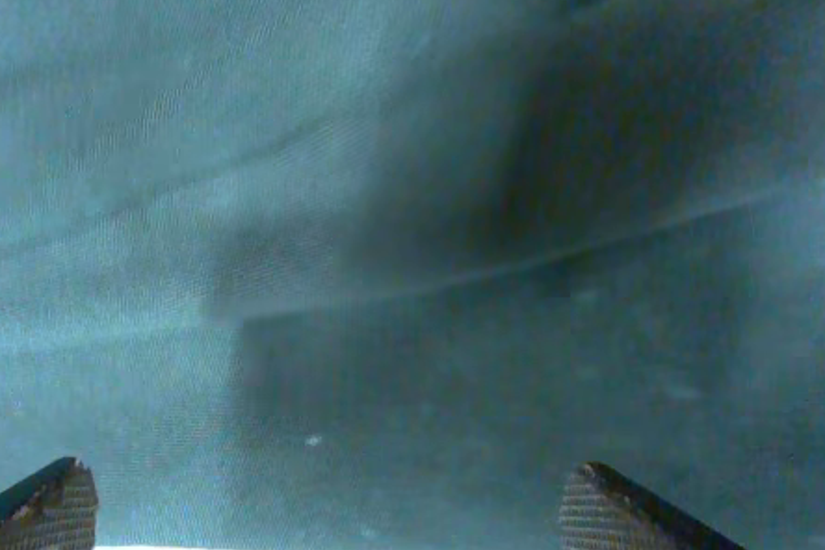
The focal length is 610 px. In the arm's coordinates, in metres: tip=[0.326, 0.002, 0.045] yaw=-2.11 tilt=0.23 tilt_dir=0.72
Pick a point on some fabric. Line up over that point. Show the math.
Fabric: at (342, 229)
Spot straight below the gripper: (376, 340)
Error right in the picture ≈ -0.009 m
Error up in the picture ≈ 0.026 m
Picture right, in the arm's axes = (cos(yaw), sin(yaw)) = (cos(-2.11), sin(-2.11)) = (-0.513, -0.858)
Picture up, in the arm's axes = (-sin(yaw), cos(yaw)) = (0.858, -0.513)
Move = error right × picture right + error up × picture up = -0.009 × (-0.513, -0.858) + 0.026 × (0.858, -0.513) = (0.027, -0.006) m
Target = tip + move = (0.326, 0.002) + (0.027, -0.006) = (0.353, -0.004) m
Length of the move = √(0.027² + (-0.006)²) = 0.028 m
Lined up before moving (within 0.02 m)? 0.028 ≥ 0.02, so no
